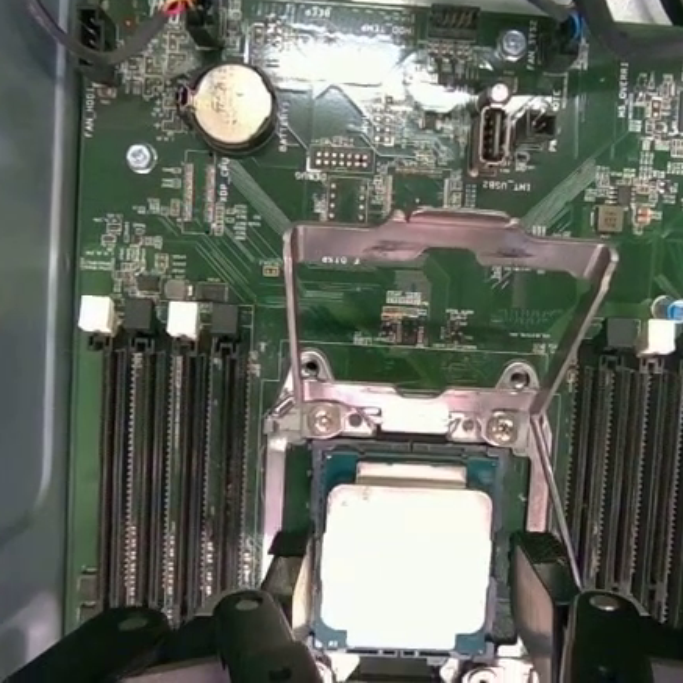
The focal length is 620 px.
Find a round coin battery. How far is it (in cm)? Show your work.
Pixel: (233, 103)
Edge pixels: (216, 62), (241, 154)
Size in pixels = √((241 − 216)² + (154 − 62)²) = 95 px
Real size ≈ 2.4 cm
Depth = focal length × real size ÷ size in pixels = 620 × 2.4 ÷ 95 = 15.7 cm
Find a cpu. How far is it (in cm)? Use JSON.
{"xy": [408, 550], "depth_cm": 16.1}
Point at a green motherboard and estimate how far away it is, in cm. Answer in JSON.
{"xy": [380, 91], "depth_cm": 16.2}
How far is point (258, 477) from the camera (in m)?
0.165
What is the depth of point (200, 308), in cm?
15.1
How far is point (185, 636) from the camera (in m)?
0.096
